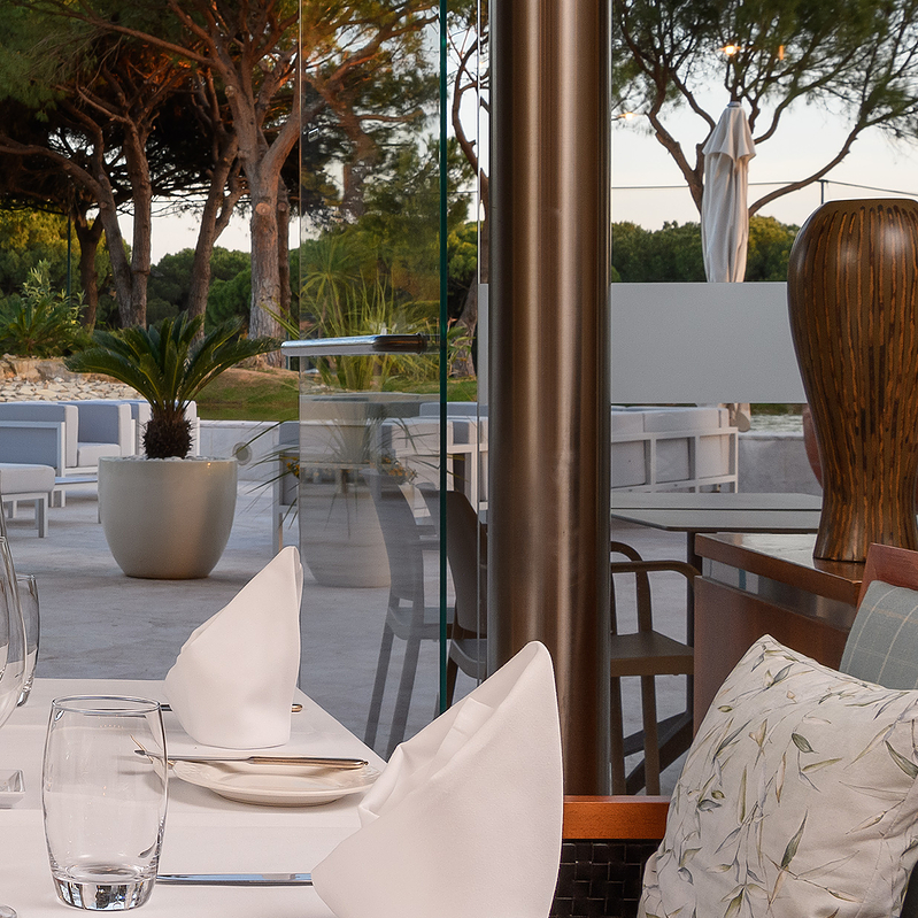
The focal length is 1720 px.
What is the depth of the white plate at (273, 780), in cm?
123.2
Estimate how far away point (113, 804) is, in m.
0.891
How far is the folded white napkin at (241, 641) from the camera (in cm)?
139.3
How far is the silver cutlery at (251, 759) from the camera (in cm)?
129.4
